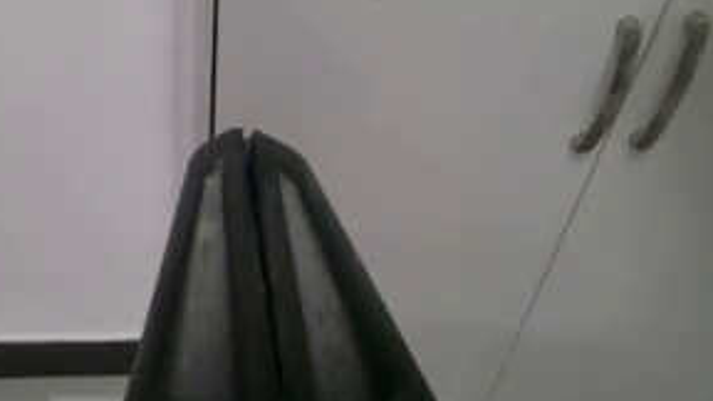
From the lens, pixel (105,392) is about 1.036 metres away.
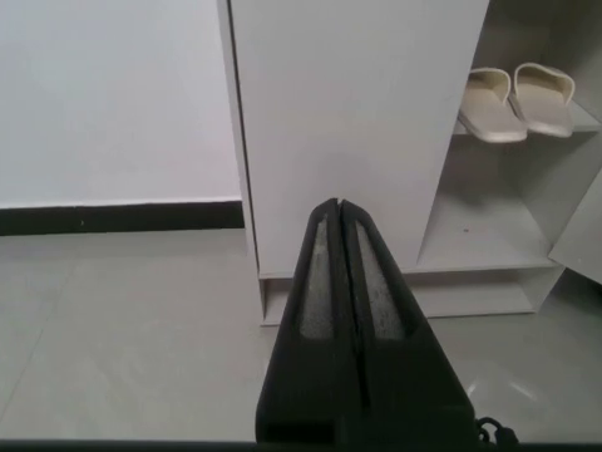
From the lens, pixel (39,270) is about 0.832 metres away.
